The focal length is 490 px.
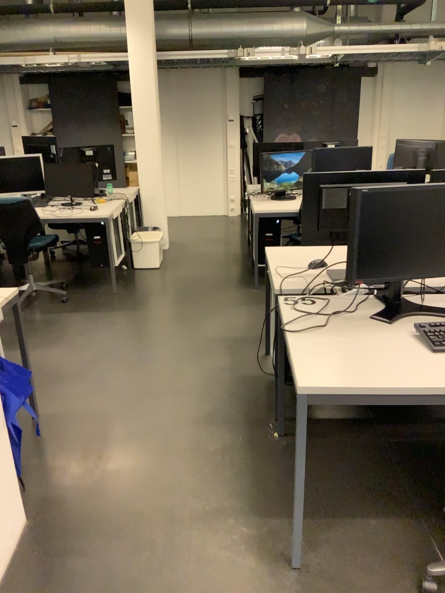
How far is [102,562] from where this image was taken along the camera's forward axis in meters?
1.77

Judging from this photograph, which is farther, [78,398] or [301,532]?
[78,398]

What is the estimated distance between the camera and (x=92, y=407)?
8.92 feet

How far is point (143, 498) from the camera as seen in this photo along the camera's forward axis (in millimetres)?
2062

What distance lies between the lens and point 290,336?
72.5 inches

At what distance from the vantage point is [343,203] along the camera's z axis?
237 centimetres

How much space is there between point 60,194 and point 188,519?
368cm

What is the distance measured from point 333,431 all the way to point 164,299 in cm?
223

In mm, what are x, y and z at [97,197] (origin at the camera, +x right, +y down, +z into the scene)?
(-1172, -879, 4668)

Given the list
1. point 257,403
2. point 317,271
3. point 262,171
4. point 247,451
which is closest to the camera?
point 247,451

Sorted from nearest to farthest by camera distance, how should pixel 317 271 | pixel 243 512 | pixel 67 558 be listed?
pixel 67 558
pixel 243 512
pixel 317 271

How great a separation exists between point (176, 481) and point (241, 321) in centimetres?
180

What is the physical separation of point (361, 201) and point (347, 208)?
49 centimetres

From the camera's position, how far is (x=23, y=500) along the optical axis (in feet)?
6.70

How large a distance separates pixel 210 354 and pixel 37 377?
1.10 meters

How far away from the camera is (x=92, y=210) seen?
4426 millimetres

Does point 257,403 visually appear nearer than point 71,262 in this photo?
Yes

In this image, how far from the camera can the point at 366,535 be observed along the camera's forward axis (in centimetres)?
186

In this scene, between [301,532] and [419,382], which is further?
[301,532]

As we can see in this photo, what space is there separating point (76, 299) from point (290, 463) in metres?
2.73

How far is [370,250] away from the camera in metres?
1.89

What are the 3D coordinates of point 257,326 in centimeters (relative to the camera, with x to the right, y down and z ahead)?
(27, 28, 373)

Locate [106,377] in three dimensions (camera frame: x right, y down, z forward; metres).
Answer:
(-0.71, 0.54, 3.04)
